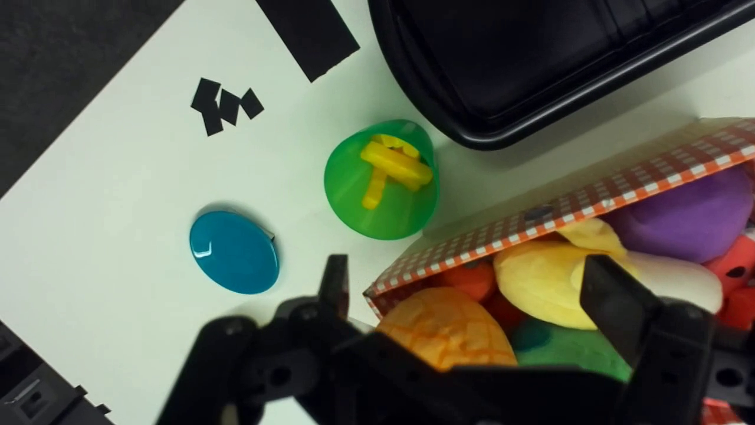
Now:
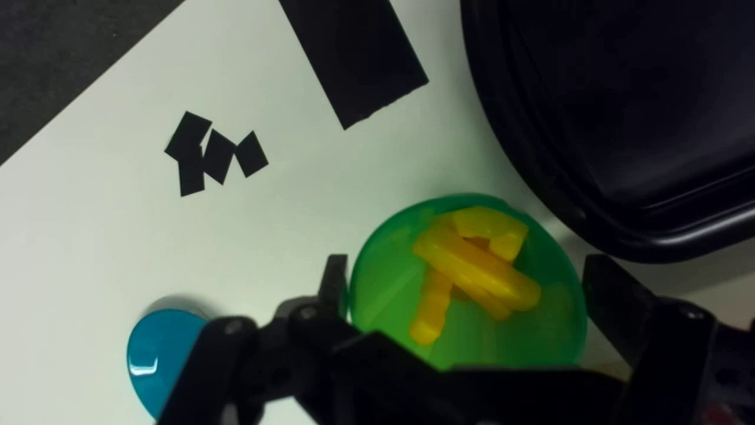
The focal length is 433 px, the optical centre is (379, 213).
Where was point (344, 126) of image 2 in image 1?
[311, 80]
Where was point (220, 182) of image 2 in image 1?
[233, 124]
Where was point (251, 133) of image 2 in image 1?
[249, 90]
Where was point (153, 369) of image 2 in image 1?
[209, 252]
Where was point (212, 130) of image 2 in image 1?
[222, 89]
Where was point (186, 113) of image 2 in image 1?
[201, 79]
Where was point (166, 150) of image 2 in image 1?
[191, 105]
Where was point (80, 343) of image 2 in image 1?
[153, 243]
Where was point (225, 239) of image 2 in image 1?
[243, 161]
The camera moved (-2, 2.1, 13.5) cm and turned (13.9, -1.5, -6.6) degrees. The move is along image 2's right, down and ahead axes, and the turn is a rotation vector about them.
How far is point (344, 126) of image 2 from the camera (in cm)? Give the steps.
In image 1: (311, 80)
Lens distortion: small
Corrected for the turn = (311, 80) rotated by (-13.9, 1.5, 6.6) degrees = (334, 183)
Shift in y = 183 - 126 = 57 px
Pixels from centre = 183 - 213 = -30 px
Depth = (focal length * move down - pixels from centre * move ahead) / shift = (433 * 2.1 - (-30) * 13.5) / 57 = (909.3 - (-405)) / 57 = 1314.3 / 57 = 23.1 cm
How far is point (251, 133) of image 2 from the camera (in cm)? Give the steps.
In image 1: (249, 90)
Lens distortion: small
Corrected for the turn = (249, 90) rotated by (-13.9, 1.5, 6.6) degrees = (275, 186)
Shift in y = 186 - 133 = 53 px
Pixels from centre = 186 - 213 = -27 px
Depth = (focal length * move down - pixels from centre * move ahead) / shift = (433 * 2.1 - (-27) * 13.5) / 53 = (909.3 - (-364.5)) / 53 = 1273.8 / 53 = 24.0 cm
